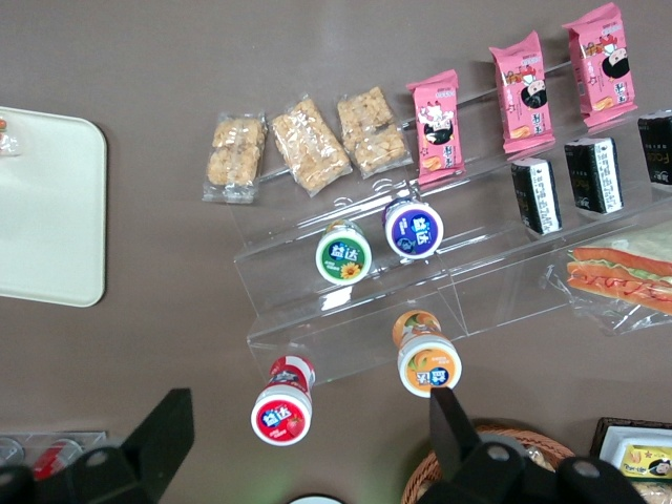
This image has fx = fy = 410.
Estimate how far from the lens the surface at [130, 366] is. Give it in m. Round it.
I'd estimate 0.62 m.
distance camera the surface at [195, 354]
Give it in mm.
About 609 mm from the camera.
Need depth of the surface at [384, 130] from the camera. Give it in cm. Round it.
The depth is 49 cm.
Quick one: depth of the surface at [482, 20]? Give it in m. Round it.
About 0.50 m.
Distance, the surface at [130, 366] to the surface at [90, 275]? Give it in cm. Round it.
Straight line: 15 cm.
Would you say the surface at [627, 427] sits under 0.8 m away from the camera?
Yes
